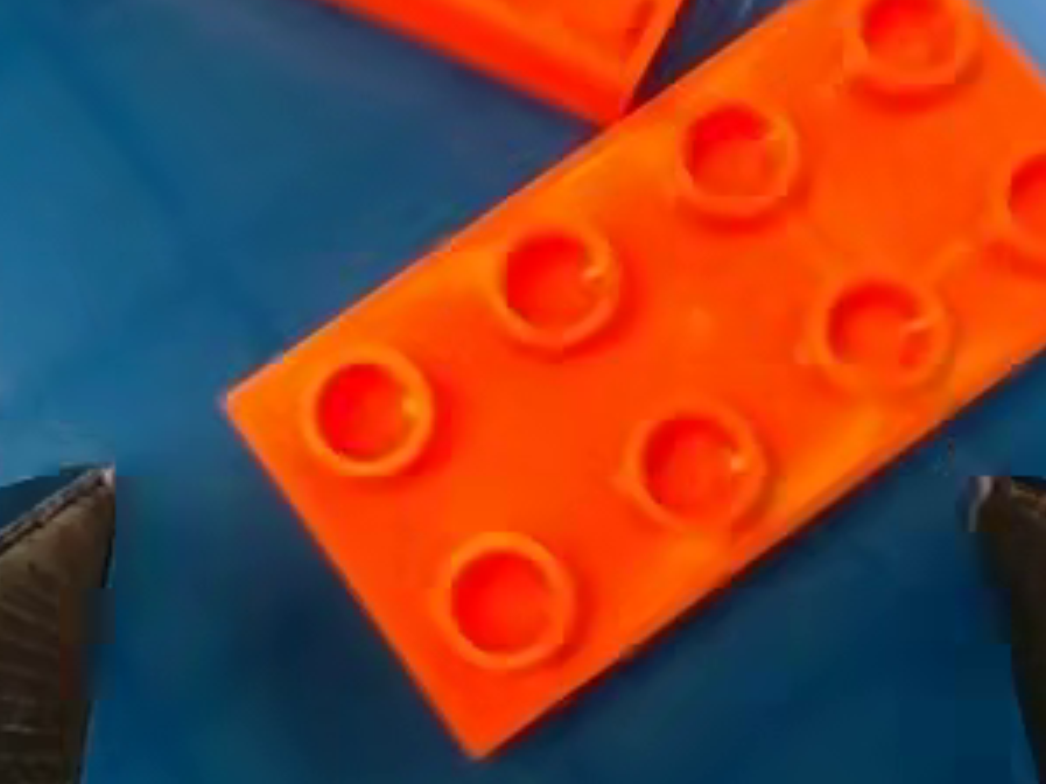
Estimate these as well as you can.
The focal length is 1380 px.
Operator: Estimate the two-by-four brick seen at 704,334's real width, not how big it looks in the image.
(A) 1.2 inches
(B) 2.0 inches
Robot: (A) 1.2 inches
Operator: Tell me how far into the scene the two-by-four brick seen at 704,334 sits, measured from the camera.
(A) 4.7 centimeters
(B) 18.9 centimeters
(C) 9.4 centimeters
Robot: (C) 9.4 centimeters
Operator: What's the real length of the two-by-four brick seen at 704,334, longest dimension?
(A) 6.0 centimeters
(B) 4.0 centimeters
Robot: (A) 6.0 centimeters
